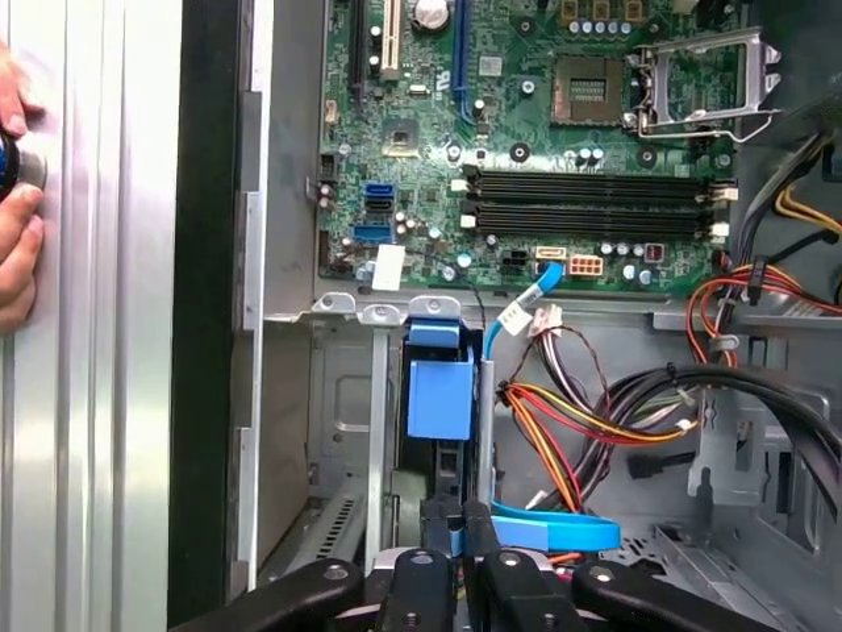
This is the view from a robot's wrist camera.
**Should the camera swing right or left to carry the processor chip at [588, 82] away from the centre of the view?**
Left

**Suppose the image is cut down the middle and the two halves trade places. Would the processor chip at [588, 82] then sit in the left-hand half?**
Yes

